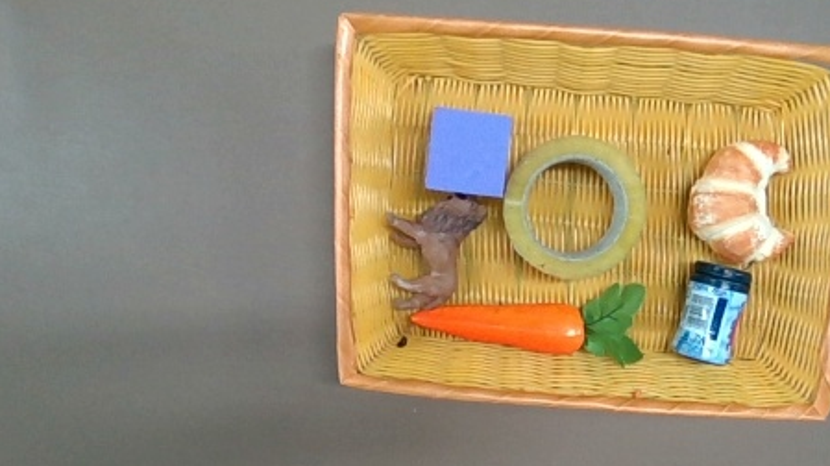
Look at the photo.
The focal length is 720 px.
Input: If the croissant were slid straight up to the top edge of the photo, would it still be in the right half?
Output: Yes
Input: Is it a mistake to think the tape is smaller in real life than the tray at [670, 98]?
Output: No
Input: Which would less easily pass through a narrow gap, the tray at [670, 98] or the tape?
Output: The tray
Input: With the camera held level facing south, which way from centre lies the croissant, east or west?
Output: West
